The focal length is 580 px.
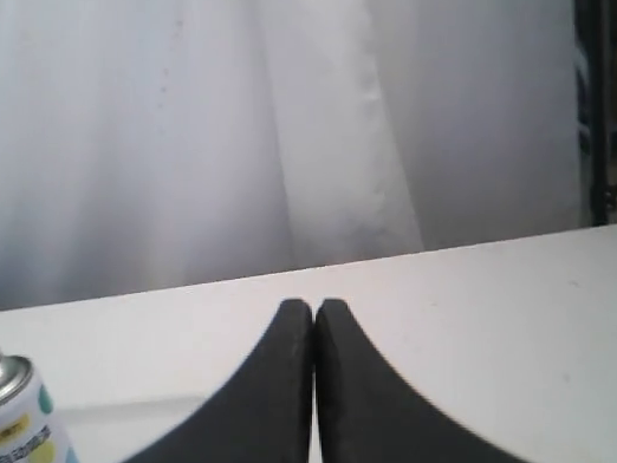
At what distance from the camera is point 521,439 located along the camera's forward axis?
0.430 meters

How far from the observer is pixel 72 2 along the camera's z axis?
0.739 m

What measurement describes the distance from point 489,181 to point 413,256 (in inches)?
8.96

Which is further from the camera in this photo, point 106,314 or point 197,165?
point 197,165

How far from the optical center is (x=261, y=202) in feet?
2.724

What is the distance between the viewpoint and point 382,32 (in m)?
0.764

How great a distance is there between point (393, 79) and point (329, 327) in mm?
732

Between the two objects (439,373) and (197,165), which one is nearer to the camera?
(439,373)

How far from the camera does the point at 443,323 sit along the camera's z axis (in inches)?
22.73

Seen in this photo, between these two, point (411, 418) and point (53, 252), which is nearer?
point (411, 418)

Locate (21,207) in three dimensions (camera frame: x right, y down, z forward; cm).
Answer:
(-40.9, -3.5, 83.4)

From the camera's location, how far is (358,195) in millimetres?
804

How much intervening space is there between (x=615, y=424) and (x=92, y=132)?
0.693 m

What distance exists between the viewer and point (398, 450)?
64 millimetres

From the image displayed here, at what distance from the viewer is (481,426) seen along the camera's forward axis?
0.448m

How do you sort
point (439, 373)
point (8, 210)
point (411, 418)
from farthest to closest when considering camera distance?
1. point (8, 210)
2. point (439, 373)
3. point (411, 418)

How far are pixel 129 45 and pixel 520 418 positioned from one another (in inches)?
25.01

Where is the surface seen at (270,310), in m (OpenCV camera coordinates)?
(-0.043, 0.087, 0.650)

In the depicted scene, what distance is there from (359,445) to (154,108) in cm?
78.0

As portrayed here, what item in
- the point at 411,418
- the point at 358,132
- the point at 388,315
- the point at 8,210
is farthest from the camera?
the point at 8,210

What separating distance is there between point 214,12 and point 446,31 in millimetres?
309

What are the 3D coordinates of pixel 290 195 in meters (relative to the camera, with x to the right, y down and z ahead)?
(-0.026, -0.051, 0.825)

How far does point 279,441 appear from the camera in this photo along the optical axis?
67 mm
